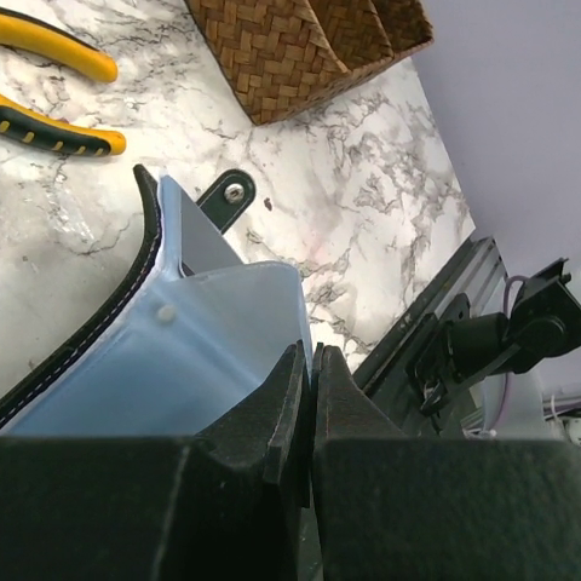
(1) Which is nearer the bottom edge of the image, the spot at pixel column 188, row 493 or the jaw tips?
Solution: The spot at pixel column 188, row 493
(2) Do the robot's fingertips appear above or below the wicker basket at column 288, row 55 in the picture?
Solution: Below
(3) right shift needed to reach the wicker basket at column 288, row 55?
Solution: No
